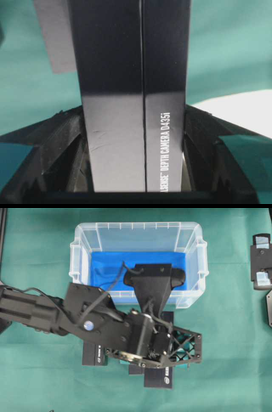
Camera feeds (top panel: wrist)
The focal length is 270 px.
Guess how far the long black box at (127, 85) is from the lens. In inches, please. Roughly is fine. 5 inches
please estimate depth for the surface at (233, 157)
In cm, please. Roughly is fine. 9 centimetres
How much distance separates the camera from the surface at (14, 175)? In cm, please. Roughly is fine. 9 centimetres
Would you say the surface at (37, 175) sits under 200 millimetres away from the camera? yes
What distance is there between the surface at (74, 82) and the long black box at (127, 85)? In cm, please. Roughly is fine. 32 centimetres
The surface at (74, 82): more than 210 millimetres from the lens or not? yes
